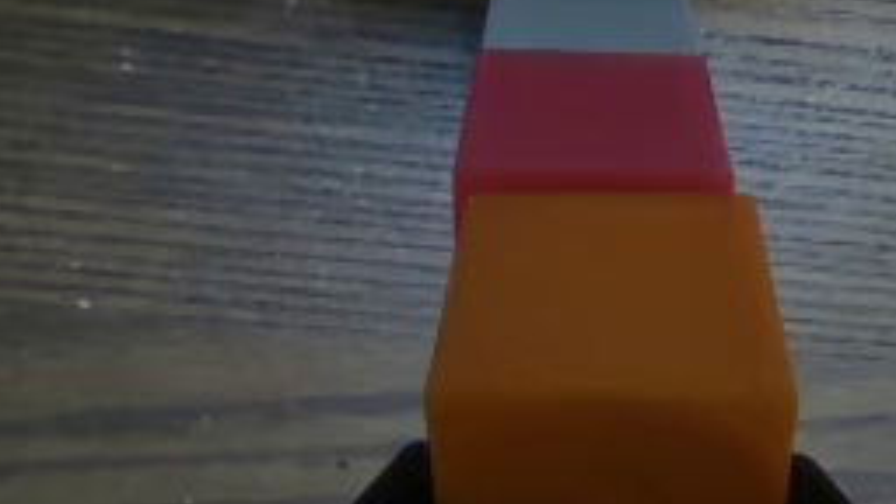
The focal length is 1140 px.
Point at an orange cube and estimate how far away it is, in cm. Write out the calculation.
Pixel: (610, 379)
Edge pixels: (428, 420), (796, 420)
Span in the image = 796 - 428 = 368 px
Real span: about 2.5 cm
Depth = focal length * real span / span in the image = 1140 * 2.5 / 368 = 7.7 cm
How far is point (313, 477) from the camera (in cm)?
18.5
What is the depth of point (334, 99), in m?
0.15
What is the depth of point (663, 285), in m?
0.09
